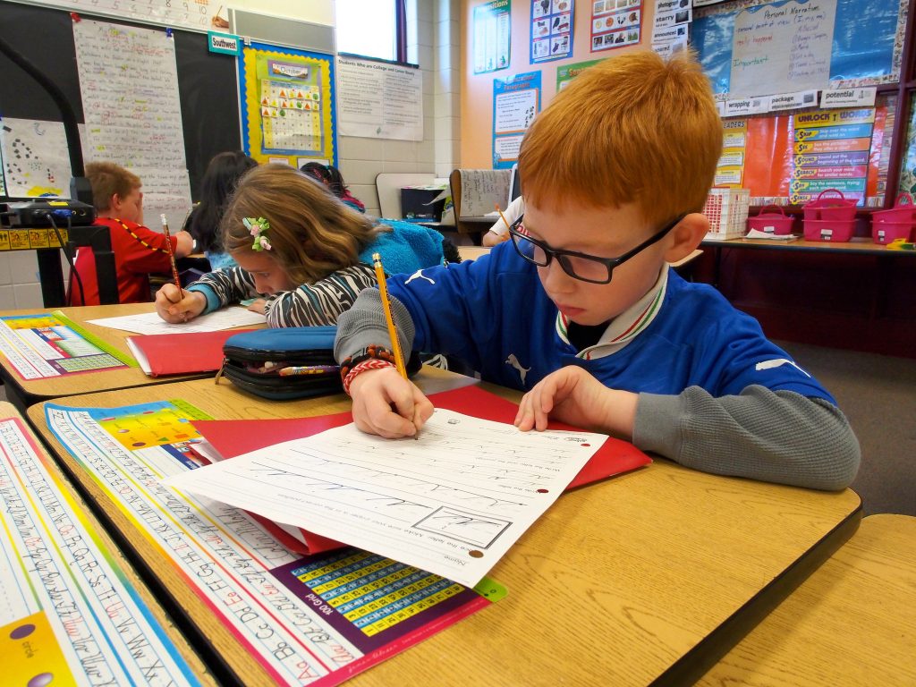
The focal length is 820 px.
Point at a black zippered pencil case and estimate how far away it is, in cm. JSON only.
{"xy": [288, 361], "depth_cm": 74.0}
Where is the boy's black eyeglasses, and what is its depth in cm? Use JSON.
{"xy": [579, 260], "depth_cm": 65.2}
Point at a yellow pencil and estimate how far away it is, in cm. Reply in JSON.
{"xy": [388, 314], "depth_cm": 67.9}
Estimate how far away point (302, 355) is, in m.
0.743
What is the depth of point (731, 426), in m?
0.576
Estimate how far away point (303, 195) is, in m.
1.094
